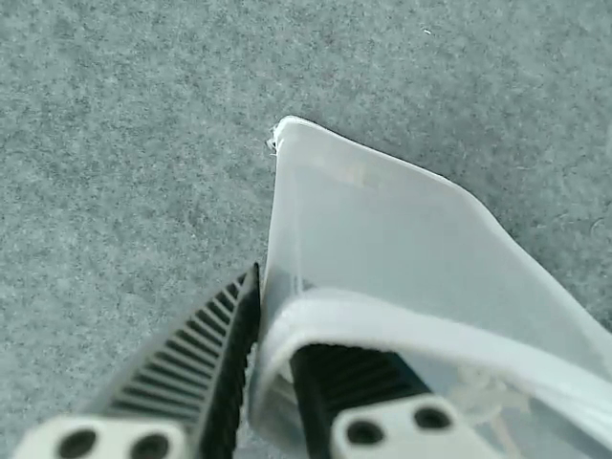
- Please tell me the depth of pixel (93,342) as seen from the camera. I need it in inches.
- 10.5 in
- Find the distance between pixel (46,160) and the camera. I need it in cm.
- 26.6 cm
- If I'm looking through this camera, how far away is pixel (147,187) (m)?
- 0.274 m
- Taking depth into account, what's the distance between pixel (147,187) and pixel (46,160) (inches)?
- 2.4 in
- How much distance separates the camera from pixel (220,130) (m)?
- 0.280 m
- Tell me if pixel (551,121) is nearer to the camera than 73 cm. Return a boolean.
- true
